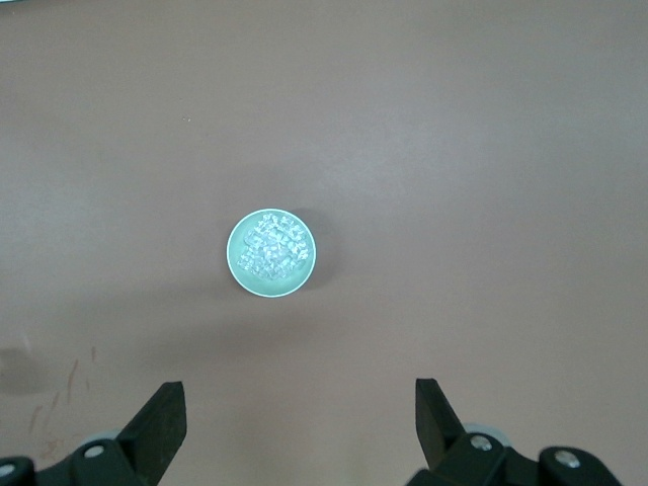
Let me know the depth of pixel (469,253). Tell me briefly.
64.5 centimetres, roughly.
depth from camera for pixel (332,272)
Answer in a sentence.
The depth is 64.5 centimetres.
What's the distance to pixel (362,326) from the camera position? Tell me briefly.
About 65.4 centimetres from the camera.
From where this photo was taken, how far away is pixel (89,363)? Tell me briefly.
Somewhere near 65.6 centimetres.
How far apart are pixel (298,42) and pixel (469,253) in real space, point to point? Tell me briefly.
Looks like 43.6 centimetres.
